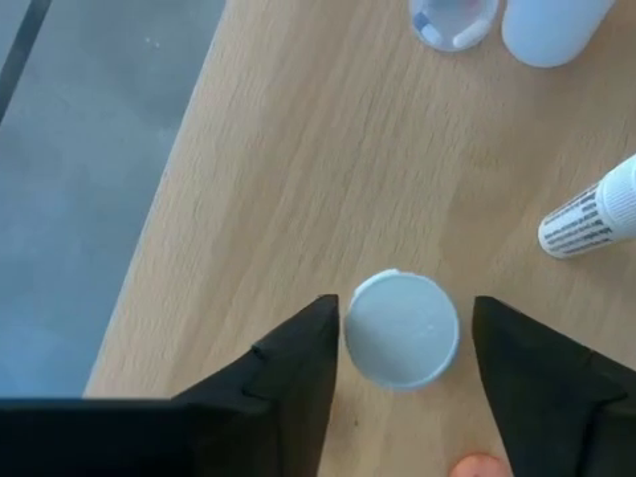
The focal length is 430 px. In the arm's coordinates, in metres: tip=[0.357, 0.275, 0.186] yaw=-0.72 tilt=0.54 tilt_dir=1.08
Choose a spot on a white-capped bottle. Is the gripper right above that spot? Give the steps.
White-capped bottle: pixel (400, 329)
Going straight down, the gripper lands at: (414, 317)
Offset right in the image ≈ -0.002 m
Offset up in the image ≈ -0.002 m
Image right, in the arm's axes = (cos(yaw), sin(yaw)) = (cos(-0.72), sin(-0.72)) = (0.752, -0.659)
Image up, in the arm's axes = (-sin(yaw), cos(yaw)) = (0.659, 0.752)
Move = offset right · image right + offset up · image up = -0.002 · (0.752, -0.659) + (-0.002) · (0.659, 0.752) = (-0.003, 0.000) m
Goal = tip + move = (0.357, 0.275) + (-0.003, 0.000) = (0.354, 0.275) m
Distance to move = √((-0.003)² + 0.000²) = 0.003 m
Lined up (within 0.02 m)? 0.003 < 0.02, so yes
